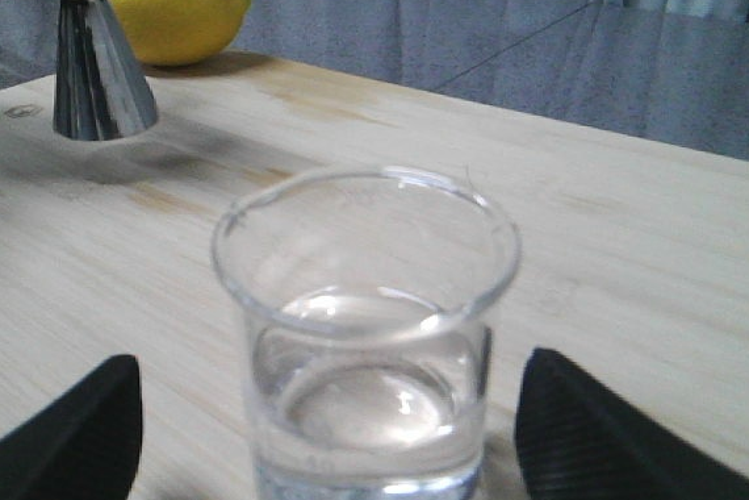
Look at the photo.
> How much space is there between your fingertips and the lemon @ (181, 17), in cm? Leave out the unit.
27.1
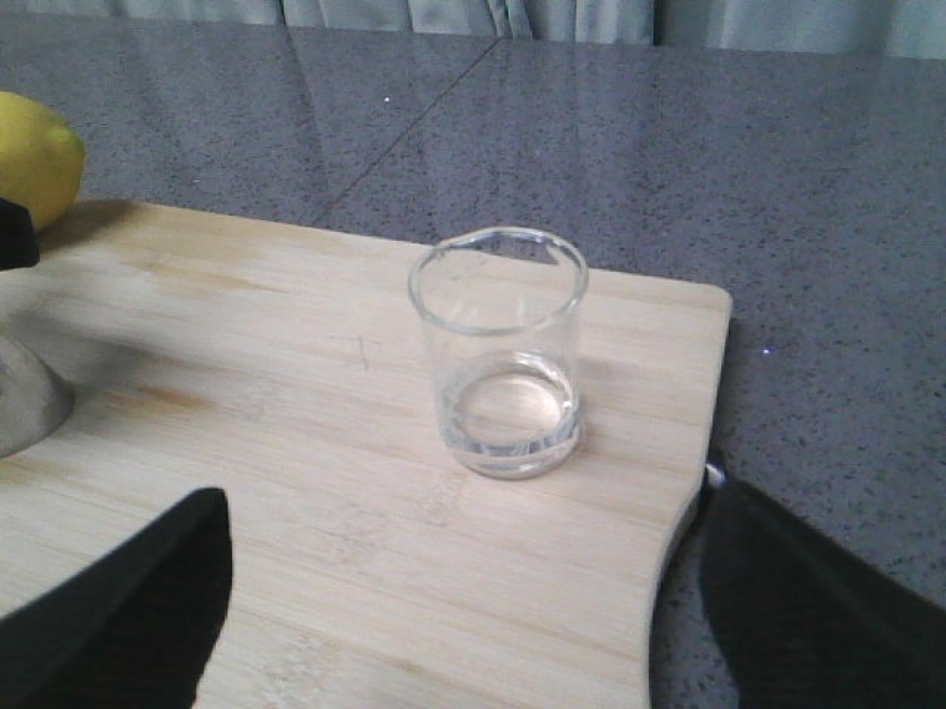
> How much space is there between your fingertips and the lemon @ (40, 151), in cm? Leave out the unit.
29.9
